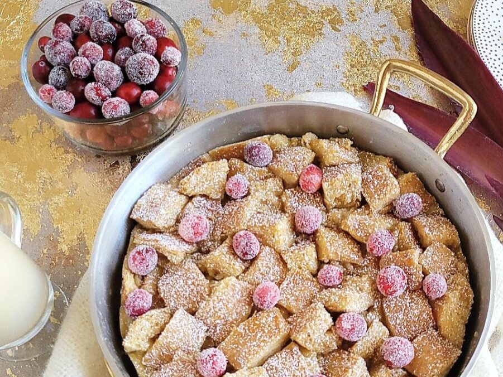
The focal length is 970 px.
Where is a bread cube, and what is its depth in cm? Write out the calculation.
Pixel: (454, 309)
Opposite edges: (450, 342), (459, 274)
Apparent size = sqrt((459 - 450)**2 + (342 - 274)**2) = 69 px
True size ~ 4.3 cm
Distance from the camera = focal length * true size / apparent size = 970 * 4.3 / 69 = 60.4 cm
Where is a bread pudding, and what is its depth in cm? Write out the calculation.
Pixel: (293, 295)
Opposite edges: (122, 293), (471, 299)
Apparent size = sqrt((471 - 122)**2 + (299 - 293)**2) = 349 px
True size ~ 21.9 cm
Distance from the camera = focal length * true size / apparent size = 970 * 21.9 / 349 = 60.9 cm
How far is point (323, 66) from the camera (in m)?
0.777
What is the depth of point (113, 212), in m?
0.628
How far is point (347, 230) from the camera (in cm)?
63.3
